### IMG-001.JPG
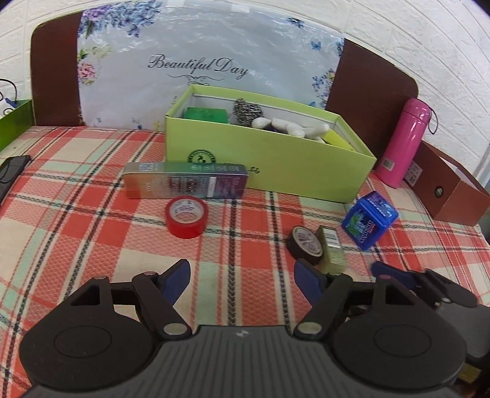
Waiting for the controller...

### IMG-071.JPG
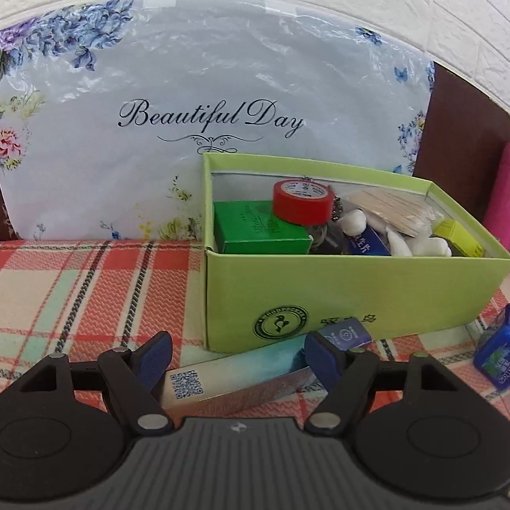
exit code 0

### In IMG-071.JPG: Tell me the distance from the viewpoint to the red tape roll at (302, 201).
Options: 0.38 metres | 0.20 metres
0.20 metres

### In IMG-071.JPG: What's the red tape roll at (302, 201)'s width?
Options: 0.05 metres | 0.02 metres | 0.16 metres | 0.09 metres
0.05 metres

